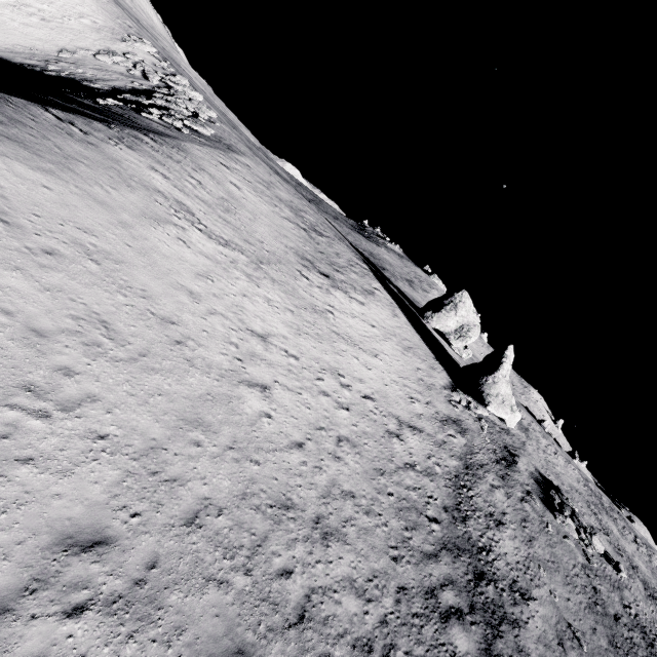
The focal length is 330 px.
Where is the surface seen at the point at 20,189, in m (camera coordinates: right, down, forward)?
(-9.92, -4.47, 10.56)

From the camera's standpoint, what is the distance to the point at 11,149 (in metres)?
11.3

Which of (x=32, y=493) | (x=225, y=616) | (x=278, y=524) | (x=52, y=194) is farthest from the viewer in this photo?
(x=52, y=194)

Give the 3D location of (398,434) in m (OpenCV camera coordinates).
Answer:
(4.22, 6.37, 19.70)

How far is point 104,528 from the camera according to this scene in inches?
278

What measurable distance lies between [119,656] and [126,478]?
10.8ft

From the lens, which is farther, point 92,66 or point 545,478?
point 92,66

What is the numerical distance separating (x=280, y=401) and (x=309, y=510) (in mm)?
4423

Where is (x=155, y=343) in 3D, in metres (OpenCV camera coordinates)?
(-5.92, 0.51, 11.24)

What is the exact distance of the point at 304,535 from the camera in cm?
1091

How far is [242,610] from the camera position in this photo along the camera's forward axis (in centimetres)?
805

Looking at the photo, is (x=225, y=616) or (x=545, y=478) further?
(x=545, y=478)

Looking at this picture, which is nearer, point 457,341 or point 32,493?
point 32,493

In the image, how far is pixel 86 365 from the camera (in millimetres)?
8953

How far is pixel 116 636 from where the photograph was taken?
611 cm

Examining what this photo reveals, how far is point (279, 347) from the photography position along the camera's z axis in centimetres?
1684

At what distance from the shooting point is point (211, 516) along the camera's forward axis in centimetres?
904

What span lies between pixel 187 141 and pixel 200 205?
10.0 metres

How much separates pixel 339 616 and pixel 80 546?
753 centimetres

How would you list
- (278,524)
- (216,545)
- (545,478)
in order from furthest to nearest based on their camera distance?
(545,478) → (278,524) → (216,545)

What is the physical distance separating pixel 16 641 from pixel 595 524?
37991 mm

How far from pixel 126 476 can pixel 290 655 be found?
601 centimetres

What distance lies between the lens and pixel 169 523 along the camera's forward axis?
320 inches
